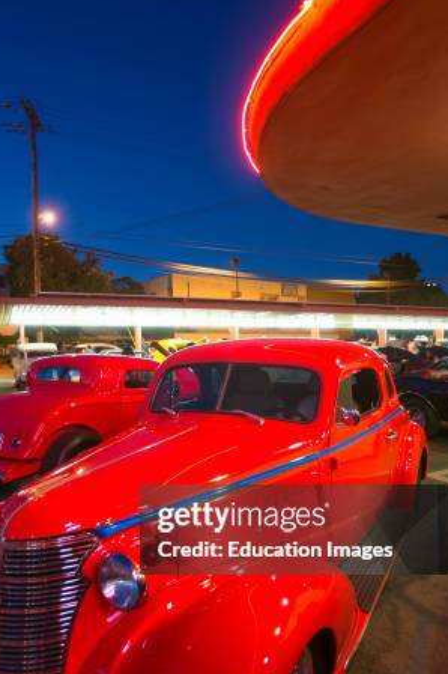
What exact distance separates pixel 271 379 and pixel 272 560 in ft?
4.62

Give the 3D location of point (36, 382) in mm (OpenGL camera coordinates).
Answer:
(-2686, -666, -7339)

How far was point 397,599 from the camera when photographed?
377 cm

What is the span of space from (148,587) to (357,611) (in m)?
1.27

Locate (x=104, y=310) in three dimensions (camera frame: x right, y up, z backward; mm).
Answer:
(-5171, 1099, -22412)

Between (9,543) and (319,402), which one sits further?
(319,402)

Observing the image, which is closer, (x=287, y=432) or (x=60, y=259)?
(x=287, y=432)

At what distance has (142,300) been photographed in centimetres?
2247

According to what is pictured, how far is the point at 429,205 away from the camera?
1230 centimetres

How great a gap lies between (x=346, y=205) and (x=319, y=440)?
10020 mm

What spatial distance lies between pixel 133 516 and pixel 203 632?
0.62 meters

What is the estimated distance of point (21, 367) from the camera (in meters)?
21.4

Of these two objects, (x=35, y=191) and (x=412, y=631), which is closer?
(x=412, y=631)

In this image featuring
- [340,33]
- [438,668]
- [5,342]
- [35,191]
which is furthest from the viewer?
[5,342]

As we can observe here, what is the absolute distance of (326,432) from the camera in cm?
336

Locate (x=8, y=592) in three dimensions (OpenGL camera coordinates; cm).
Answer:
(-93, -110, -213)

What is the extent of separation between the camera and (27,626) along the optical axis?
2.08 meters

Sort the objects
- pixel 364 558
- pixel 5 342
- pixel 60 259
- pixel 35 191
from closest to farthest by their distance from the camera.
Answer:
pixel 364 558
pixel 35 191
pixel 60 259
pixel 5 342

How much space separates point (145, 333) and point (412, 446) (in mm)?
43672

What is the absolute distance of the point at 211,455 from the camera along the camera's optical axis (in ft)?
9.47

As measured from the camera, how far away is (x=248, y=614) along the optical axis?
2.10 metres

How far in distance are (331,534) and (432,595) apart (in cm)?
125

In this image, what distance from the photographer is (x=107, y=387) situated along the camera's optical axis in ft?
22.9
